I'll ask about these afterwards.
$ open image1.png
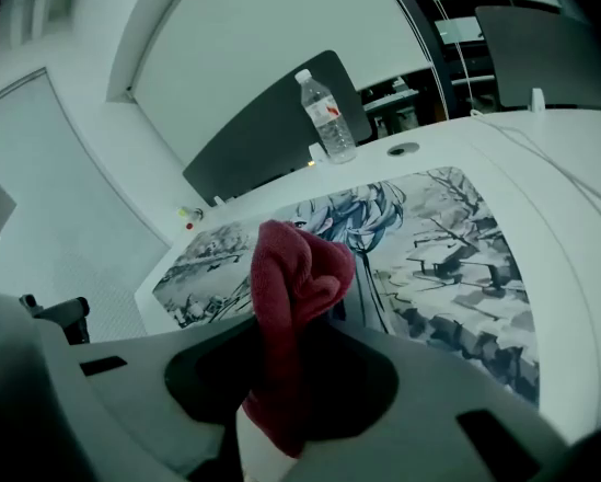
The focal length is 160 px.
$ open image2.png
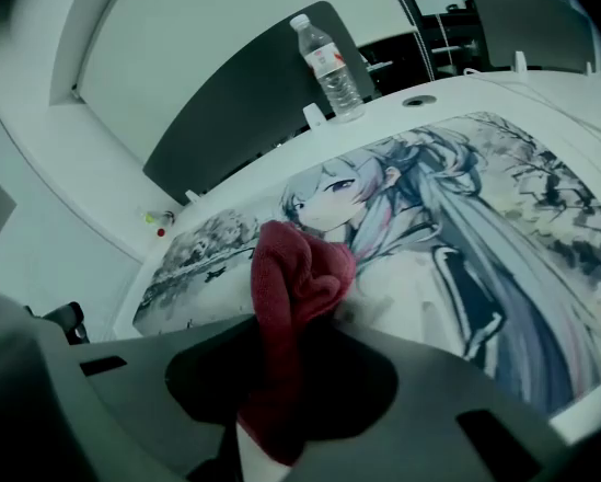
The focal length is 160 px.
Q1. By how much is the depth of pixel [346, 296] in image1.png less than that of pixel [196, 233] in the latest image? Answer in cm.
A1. 20.8cm

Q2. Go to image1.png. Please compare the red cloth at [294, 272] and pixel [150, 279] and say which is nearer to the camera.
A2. the red cloth at [294, 272]

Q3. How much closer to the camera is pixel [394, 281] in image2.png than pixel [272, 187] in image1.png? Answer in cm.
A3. 41.5cm

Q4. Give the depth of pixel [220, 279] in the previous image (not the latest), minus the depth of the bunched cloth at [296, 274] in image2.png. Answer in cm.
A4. 18.4cm

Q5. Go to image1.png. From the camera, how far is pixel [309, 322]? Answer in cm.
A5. 9.5cm

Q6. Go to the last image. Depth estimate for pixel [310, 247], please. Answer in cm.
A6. 10.3cm

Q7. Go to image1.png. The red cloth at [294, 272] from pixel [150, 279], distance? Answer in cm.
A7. 84.1cm

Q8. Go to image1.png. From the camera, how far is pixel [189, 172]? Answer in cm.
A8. 63.7cm

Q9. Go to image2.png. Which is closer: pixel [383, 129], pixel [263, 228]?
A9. pixel [263, 228]

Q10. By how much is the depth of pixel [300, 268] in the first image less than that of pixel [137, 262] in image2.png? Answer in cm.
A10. 48.5cm

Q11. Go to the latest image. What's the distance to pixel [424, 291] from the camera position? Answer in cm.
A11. 9.1cm

